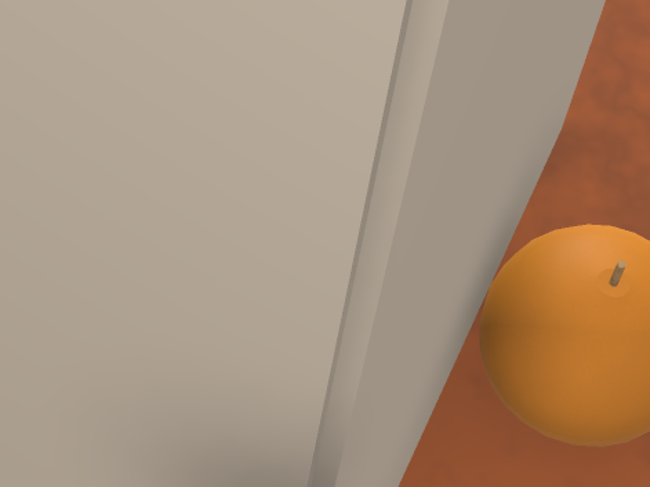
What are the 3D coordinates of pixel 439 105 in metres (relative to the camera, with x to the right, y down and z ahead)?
(0.016, -0.020, 0.272)

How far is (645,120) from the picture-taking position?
641 millimetres

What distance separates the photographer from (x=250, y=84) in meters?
0.261

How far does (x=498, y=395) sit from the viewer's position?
557mm

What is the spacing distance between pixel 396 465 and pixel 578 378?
0.191 ft

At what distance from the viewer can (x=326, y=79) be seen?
0.253 m

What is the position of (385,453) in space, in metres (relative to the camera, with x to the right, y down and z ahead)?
(0.014, 0.050, 0.453)

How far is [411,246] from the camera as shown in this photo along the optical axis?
315mm

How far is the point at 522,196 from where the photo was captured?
573mm

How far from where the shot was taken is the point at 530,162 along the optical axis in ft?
1.779

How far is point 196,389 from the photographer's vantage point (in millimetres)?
341

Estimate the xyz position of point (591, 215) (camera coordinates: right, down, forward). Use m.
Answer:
(0.087, -0.009, 0.618)

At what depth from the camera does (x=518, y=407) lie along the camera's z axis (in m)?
0.547
